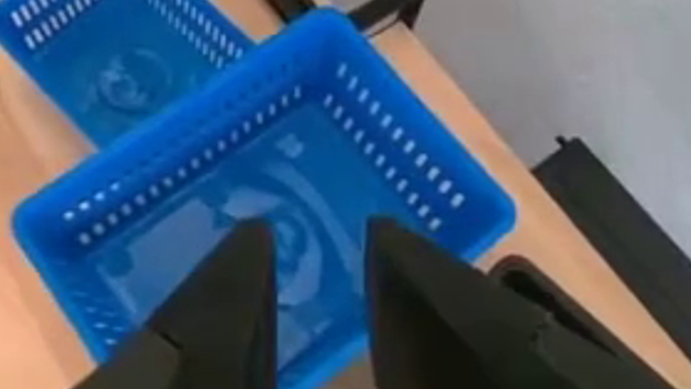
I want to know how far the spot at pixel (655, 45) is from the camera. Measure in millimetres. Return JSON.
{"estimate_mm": 1514}
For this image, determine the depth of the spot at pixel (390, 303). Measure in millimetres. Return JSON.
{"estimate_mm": 93}
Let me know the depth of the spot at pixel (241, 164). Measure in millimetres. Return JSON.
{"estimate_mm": 343}
